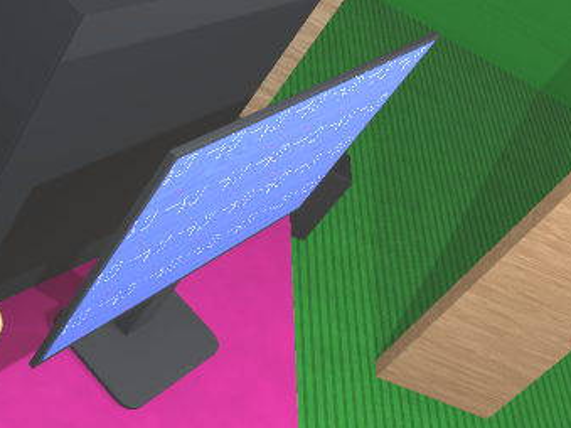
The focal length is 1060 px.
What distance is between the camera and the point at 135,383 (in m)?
1.416

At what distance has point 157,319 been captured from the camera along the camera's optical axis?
1515 millimetres

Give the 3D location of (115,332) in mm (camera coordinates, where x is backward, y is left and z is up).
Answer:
(-1455, 234, -164)

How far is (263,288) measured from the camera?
1696mm

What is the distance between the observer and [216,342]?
1548 millimetres

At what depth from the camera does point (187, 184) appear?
1065 mm

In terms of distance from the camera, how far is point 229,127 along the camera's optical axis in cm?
103.8

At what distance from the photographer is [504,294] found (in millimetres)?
2559

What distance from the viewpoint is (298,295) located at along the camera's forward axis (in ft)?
9.245

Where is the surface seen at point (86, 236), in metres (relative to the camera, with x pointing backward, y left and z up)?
(-1.439, 0.271, -0.032)

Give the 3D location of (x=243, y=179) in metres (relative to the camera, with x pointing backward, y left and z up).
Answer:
(-1.225, 0.048, 0.040)

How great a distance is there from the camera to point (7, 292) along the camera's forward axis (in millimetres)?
1385
